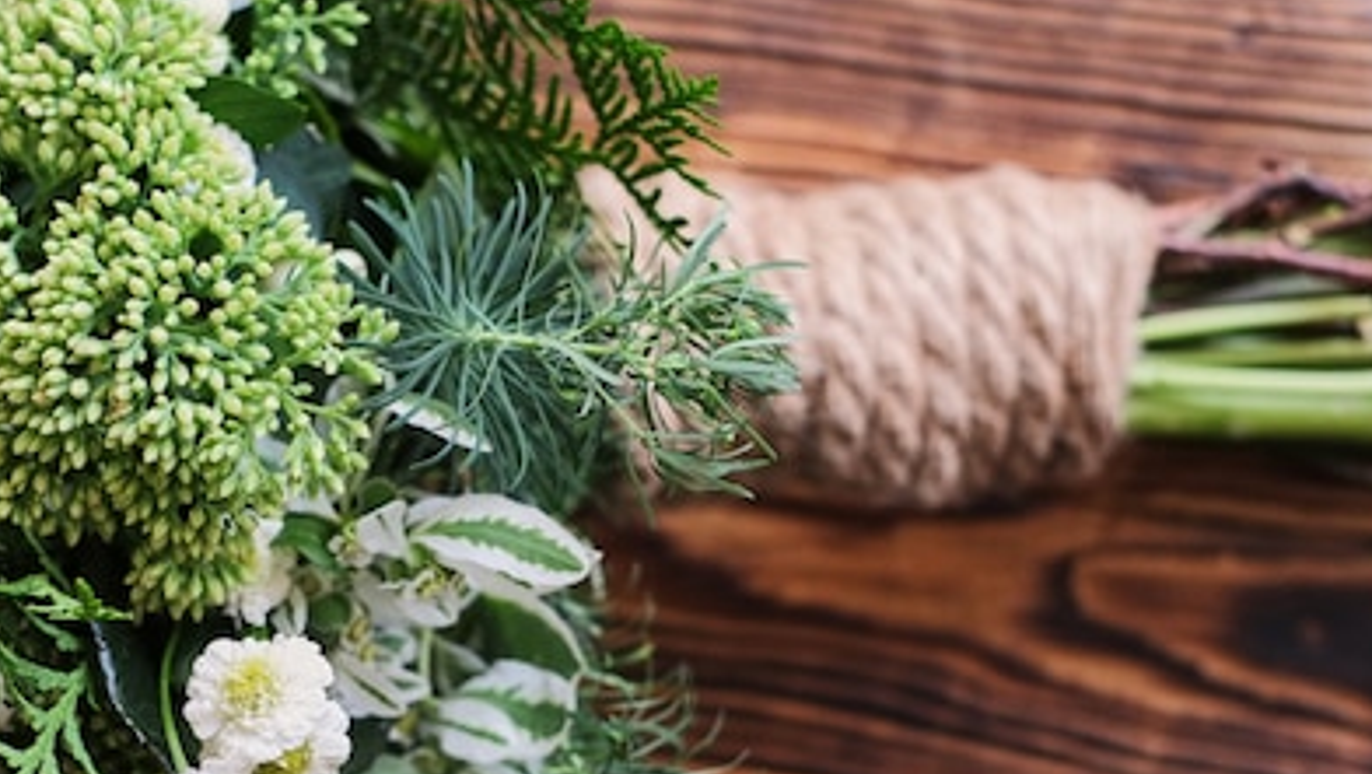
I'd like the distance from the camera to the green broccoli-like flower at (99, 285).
43.9 centimetres.
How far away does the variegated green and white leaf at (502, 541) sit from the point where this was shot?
46.6 centimetres.
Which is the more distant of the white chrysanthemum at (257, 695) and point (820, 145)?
Point (820, 145).
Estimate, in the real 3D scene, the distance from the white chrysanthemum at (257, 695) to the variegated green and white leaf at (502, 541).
4.7 centimetres.
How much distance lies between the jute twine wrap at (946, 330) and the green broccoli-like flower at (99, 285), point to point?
18.1 centimetres.
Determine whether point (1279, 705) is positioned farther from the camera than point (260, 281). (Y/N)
Y.
